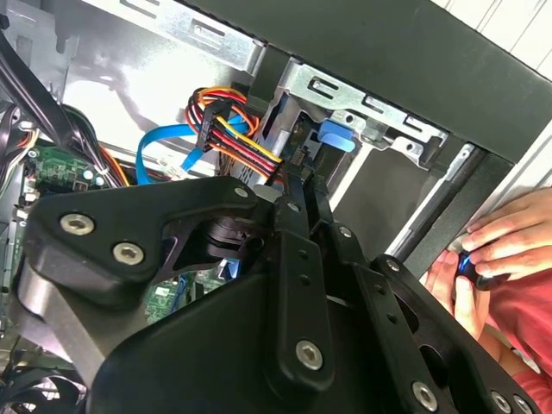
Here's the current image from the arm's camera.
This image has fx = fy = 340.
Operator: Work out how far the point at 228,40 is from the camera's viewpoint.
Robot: Approximately 0.119 m.
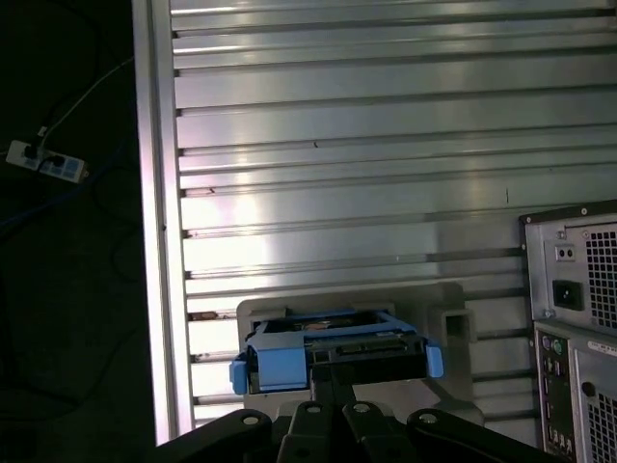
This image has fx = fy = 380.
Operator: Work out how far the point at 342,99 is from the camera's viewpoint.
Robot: Approximately 0.377 m.
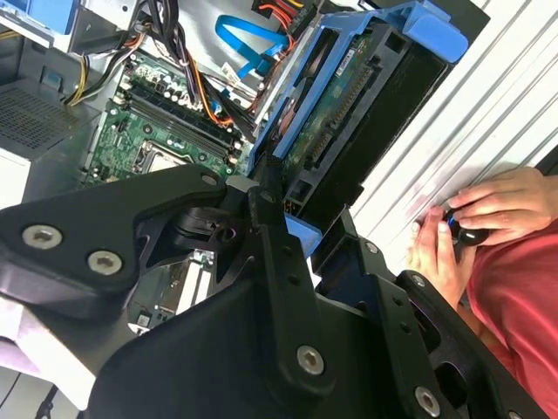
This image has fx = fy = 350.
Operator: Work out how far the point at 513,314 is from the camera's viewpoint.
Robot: Approximately 0.653 m.
